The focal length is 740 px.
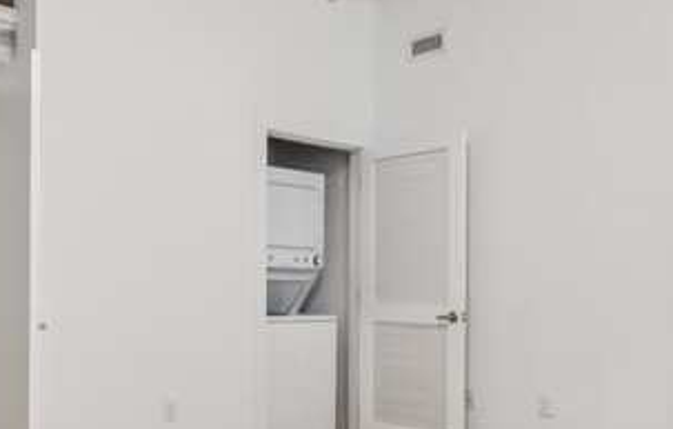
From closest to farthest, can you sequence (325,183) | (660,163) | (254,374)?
(660,163), (254,374), (325,183)

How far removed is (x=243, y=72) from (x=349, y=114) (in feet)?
2.82

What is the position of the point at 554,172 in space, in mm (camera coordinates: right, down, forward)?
(1210, -224, 4161)

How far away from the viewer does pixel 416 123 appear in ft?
16.2

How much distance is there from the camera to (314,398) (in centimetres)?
484

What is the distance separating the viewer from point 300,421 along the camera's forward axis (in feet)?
15.6

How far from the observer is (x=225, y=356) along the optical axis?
4.28m

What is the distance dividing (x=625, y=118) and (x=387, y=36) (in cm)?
187

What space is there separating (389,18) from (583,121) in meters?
1.69

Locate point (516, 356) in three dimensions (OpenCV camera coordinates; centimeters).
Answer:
(104, 83, 423)

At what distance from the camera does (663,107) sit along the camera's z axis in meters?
3.74

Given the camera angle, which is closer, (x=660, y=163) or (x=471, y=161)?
(x=660, y=163)

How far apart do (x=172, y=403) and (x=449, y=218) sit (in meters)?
1.96

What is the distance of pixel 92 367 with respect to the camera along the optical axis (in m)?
3.71

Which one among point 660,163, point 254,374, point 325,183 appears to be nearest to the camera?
point 660,163

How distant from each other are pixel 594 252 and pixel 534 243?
0.37 metres

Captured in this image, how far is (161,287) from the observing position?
4.03 meters

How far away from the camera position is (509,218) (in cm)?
435

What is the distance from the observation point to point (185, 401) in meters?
4.07

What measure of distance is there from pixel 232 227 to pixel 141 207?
1.96 ft

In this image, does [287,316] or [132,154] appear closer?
[132,154]

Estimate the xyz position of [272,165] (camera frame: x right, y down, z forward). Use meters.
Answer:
(-0.47, -0.34, 5.46)
